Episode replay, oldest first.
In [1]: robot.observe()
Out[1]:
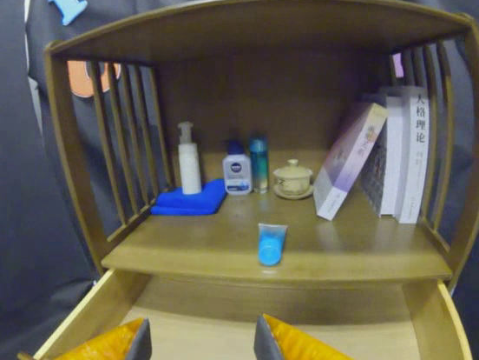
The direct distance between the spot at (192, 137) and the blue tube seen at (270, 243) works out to 401 millimeters.
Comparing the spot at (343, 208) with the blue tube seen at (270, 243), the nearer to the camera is the blue tube seen at (270, 243).
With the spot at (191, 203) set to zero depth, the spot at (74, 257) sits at 620 millimeters.
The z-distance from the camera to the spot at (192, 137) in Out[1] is 661 millimeters.
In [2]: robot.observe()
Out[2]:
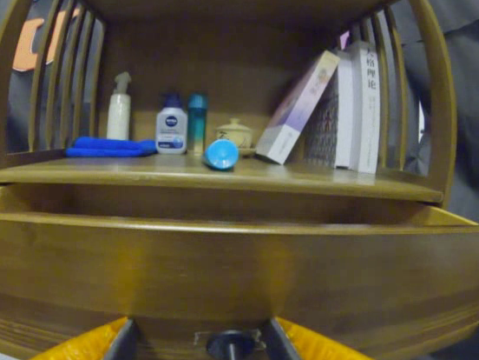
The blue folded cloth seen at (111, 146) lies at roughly 431 millimeters from the camera.
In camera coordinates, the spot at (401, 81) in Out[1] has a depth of 447 millimeters.
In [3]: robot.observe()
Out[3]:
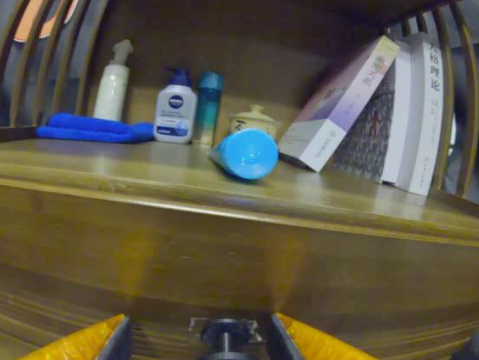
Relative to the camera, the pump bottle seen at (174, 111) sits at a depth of 416 millimeters.
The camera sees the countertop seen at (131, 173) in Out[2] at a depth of 239 millimeters.
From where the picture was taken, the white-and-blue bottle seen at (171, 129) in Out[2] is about 537 millimeters away.
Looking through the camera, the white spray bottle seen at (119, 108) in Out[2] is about 515 millimeters away.
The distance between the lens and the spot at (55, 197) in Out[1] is 1094 millimeters.
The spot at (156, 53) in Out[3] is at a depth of 434 millimeters.
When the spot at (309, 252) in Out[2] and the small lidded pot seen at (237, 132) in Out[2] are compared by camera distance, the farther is the small lidded pot seen at (237, 132) in Out[2].
